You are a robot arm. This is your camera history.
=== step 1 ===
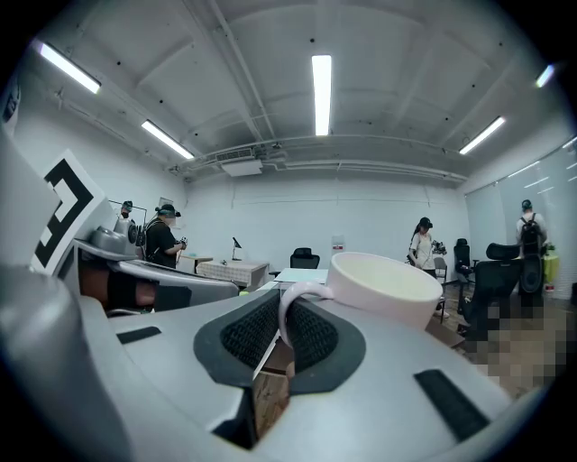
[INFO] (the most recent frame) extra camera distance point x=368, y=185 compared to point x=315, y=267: 2.5 ft
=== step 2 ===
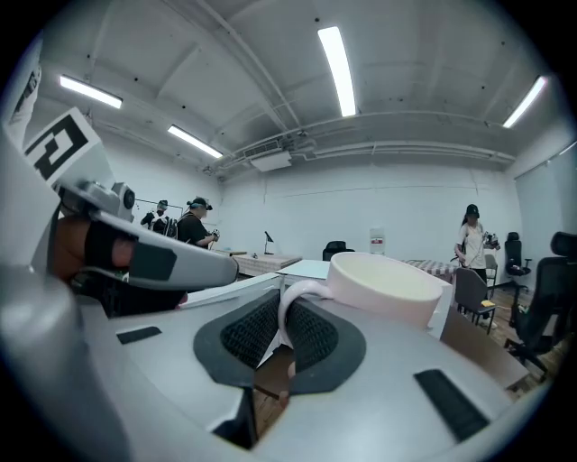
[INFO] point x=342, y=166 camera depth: 8.7 ft
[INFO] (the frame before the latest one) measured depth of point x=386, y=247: 8.2 ft
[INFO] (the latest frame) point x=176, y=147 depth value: 8.1 ft
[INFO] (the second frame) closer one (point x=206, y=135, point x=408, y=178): point x=408, y=178
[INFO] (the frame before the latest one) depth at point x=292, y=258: 7.3 ft
